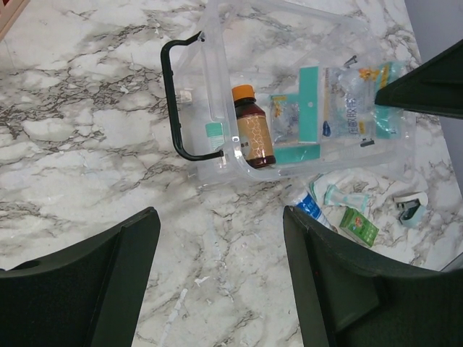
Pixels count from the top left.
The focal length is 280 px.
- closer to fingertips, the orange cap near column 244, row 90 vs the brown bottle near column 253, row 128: The brown bottle.
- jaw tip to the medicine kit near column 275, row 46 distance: 34.7 centimeters.
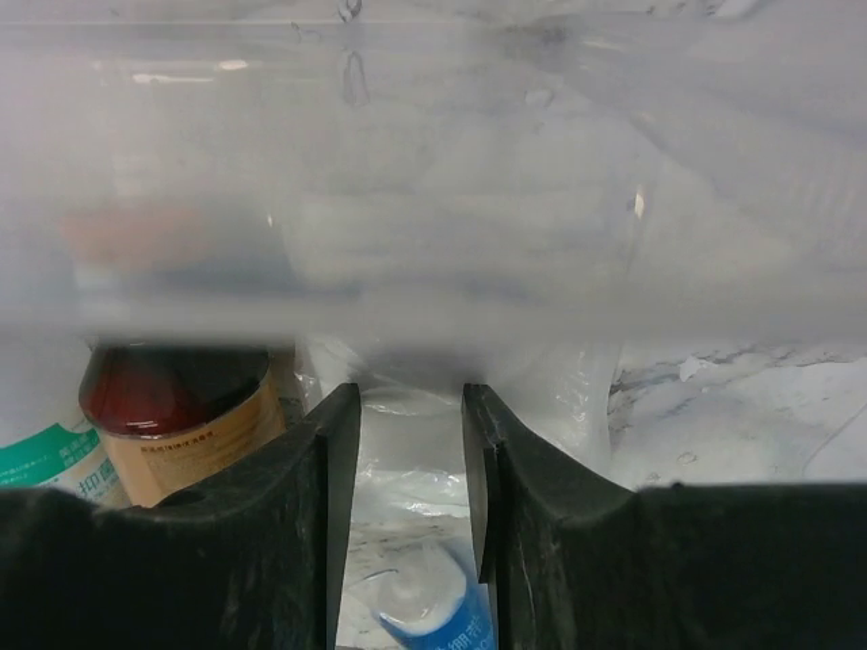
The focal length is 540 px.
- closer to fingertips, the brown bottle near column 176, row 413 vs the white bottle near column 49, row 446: The brown bottle.
